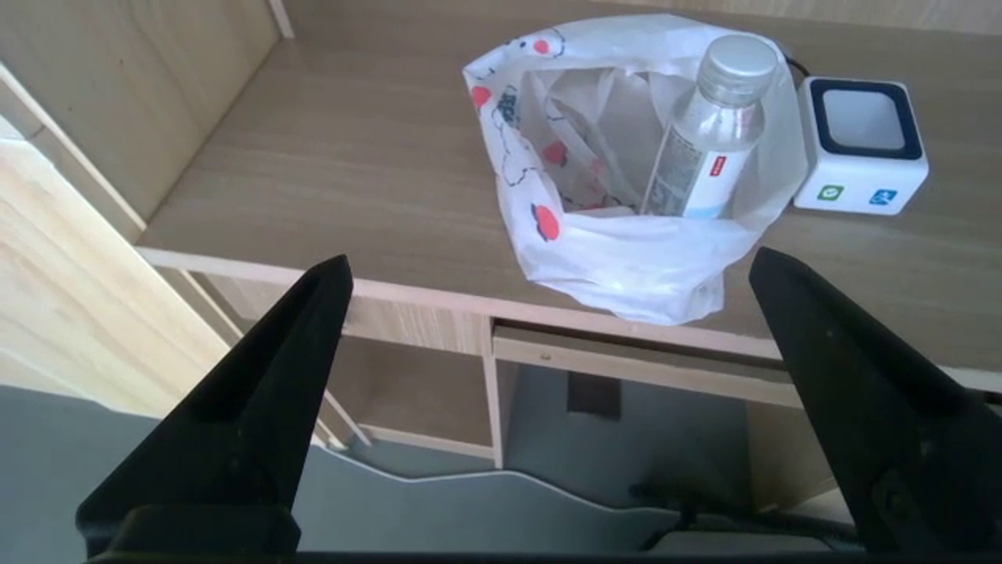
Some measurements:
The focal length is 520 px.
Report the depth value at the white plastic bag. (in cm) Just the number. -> 53.8
